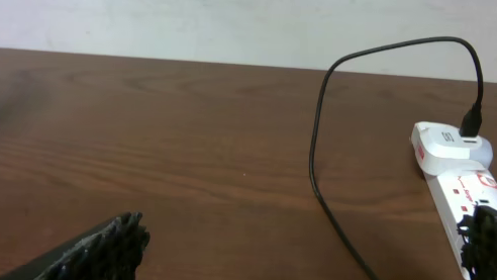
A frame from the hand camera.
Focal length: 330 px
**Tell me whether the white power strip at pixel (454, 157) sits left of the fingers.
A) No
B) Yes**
A

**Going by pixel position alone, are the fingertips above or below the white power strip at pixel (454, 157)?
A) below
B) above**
A

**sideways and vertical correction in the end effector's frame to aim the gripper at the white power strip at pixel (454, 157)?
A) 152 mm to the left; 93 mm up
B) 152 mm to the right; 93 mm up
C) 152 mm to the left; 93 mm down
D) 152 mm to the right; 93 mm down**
D

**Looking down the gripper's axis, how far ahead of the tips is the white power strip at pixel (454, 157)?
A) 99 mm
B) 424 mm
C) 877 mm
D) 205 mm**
D

